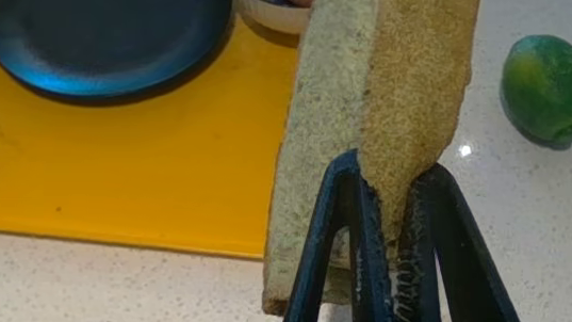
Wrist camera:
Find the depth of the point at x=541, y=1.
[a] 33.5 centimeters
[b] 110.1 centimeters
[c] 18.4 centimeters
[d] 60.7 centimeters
d
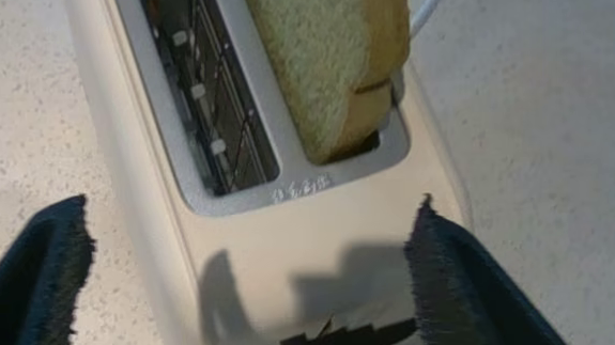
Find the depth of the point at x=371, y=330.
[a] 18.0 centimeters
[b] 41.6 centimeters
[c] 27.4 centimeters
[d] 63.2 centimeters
c
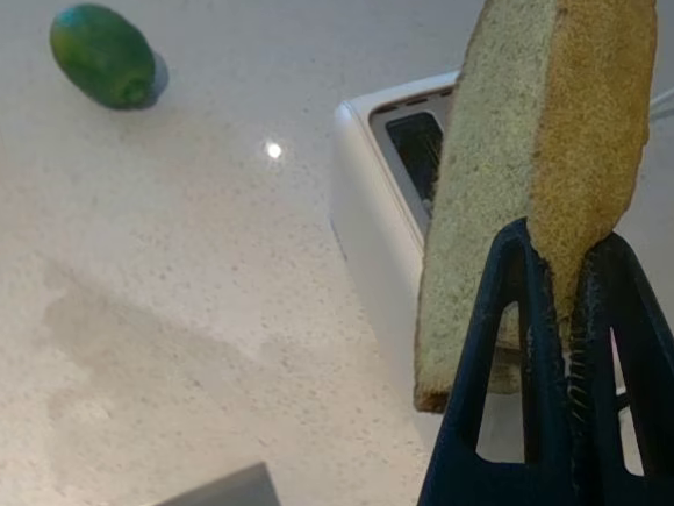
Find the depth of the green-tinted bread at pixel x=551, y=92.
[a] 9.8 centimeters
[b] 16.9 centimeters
a
